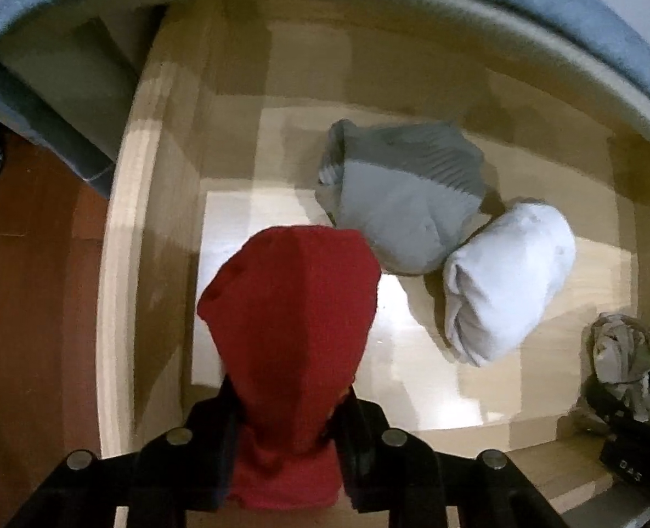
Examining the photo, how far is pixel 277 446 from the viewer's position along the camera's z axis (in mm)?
95

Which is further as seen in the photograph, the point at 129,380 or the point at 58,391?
the point at 58,391

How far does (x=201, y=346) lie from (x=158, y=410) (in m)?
0.04

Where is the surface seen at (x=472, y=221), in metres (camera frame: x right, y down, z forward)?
(0.091, -0.026, 0.193)

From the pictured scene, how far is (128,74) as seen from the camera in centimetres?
10.7

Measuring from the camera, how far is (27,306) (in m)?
0.42

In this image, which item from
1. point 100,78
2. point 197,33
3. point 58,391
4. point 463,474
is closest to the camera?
point 463,474

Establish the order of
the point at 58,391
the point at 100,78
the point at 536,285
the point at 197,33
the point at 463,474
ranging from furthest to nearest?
the point at 58,391 > the point at 536,285 > the point at 197,33 > the point at 100,78 > the point at 463,474

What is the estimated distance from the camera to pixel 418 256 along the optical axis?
0.16 meters

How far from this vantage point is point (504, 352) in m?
0.16

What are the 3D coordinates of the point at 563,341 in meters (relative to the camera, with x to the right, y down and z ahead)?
(0.179, 0.054, 0.201)

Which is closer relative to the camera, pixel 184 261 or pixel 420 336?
pixel 184 261

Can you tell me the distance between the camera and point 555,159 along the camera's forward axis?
0.694 feet

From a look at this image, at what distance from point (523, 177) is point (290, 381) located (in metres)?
0.21

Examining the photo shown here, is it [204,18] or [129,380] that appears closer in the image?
[129,380]

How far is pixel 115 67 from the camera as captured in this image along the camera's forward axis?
98mm

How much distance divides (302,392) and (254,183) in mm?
122

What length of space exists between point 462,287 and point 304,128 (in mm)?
121

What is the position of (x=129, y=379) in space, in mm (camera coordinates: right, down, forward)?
(-67, 40, 98)

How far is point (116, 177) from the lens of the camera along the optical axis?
0.10m

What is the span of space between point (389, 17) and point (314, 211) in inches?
5.64

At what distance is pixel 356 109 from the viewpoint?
189mm
